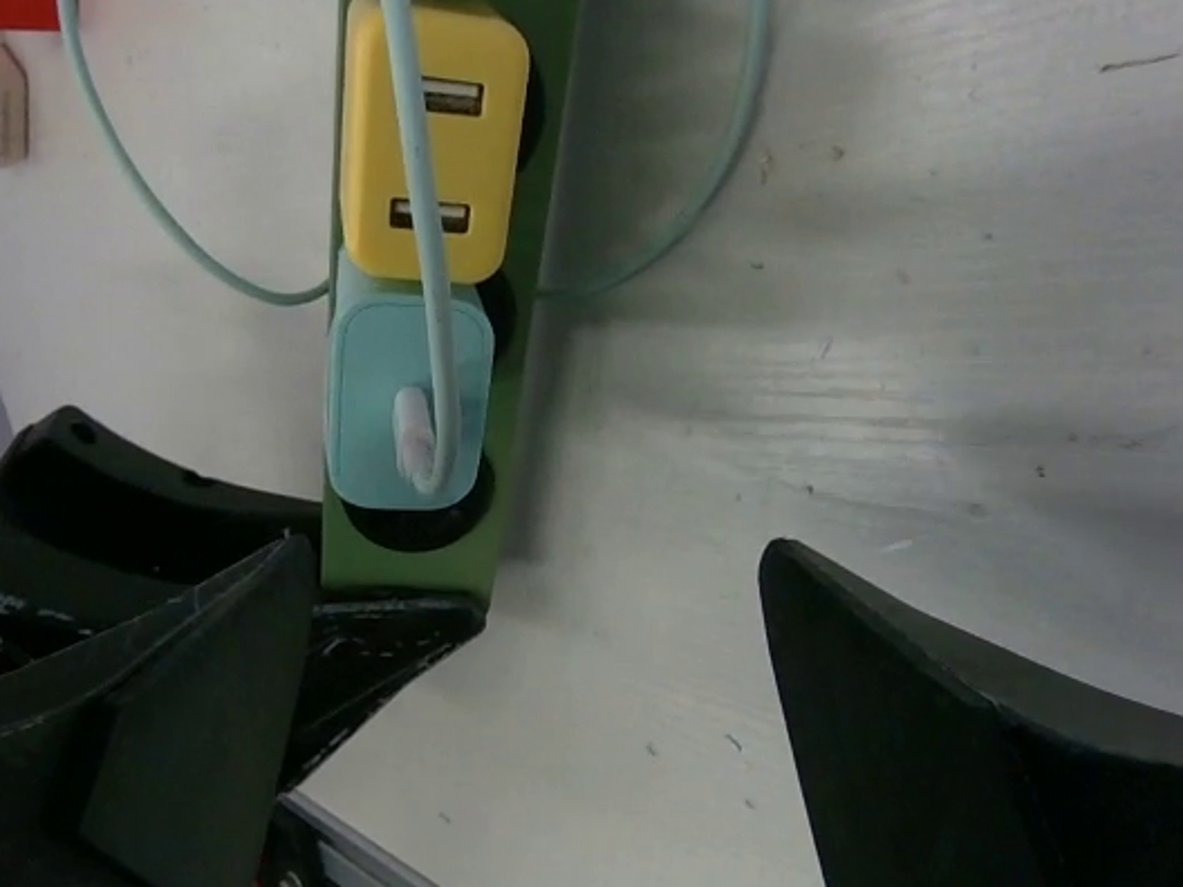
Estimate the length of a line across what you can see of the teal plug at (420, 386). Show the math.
True size: about 3.0 cm
Endpoints: (327, 377), (487, 394)
Size in pixels = sqrt((487 - 327)^2 + (394 - 377)^2) = 161 px
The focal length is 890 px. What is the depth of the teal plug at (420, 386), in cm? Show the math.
Distance from the camera = focal length * true size / size in pixels = 890 * 3.0 / 161 = 16.6 cm
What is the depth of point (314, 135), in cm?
27.5
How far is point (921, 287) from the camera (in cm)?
15.9
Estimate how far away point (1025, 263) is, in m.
0.146
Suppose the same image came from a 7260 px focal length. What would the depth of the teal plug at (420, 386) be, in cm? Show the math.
Distance from the camera = focal length * true size / size in pixels = 7260 * 3.0 / 161 = 135.3 cm
